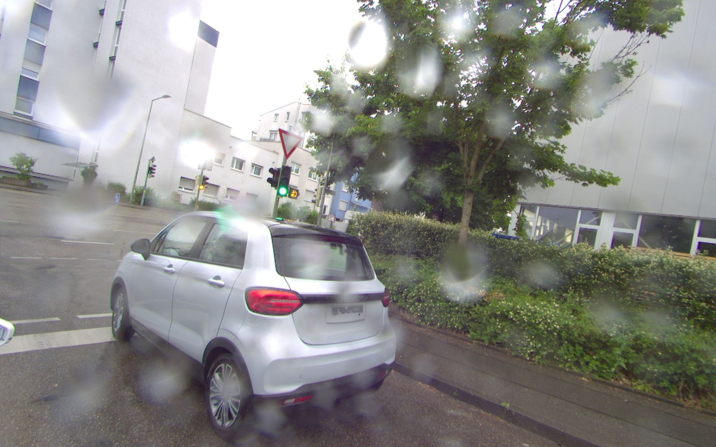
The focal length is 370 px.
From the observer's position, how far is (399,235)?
10.1m

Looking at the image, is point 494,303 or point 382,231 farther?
point 382,231

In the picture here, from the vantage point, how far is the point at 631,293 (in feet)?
20.3

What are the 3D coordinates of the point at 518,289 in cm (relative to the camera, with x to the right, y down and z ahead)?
(309, 105, 715)

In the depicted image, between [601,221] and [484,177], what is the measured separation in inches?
358

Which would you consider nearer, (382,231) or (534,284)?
(534,284)

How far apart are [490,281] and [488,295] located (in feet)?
3.81

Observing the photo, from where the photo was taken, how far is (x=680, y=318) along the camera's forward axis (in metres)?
5.69

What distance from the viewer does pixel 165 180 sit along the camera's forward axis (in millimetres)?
33391

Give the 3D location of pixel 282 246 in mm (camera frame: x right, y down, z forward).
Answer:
(-590, 93, 2804)

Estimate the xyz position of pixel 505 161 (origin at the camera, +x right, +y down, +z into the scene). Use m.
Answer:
(3.01, -1.43, 7.59)

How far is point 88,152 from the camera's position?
30274 mm

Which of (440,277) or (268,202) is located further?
(268,202)

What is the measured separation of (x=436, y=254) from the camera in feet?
30.5

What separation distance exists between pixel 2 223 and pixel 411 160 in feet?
45.3

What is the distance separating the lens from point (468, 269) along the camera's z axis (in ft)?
28.9

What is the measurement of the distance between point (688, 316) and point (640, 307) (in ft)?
1.90

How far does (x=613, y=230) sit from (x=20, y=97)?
4020 cm

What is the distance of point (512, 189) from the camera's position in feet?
27.6

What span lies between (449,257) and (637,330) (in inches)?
148

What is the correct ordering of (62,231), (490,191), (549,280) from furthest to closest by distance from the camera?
(62,231) > (490,191) > (549,280)

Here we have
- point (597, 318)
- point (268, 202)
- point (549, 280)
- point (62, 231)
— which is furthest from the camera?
point (268, 202)

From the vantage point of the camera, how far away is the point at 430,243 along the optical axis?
9.40 metres
